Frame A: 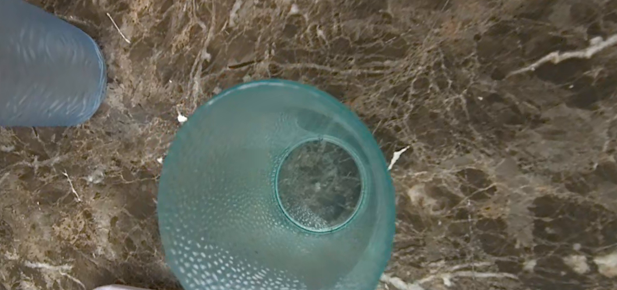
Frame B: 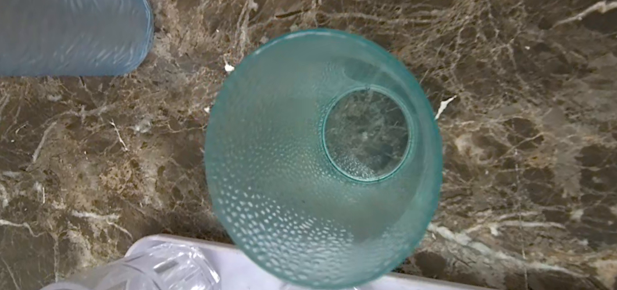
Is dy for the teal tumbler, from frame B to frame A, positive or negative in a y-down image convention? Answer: positive
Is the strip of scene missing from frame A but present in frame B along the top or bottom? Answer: bottom
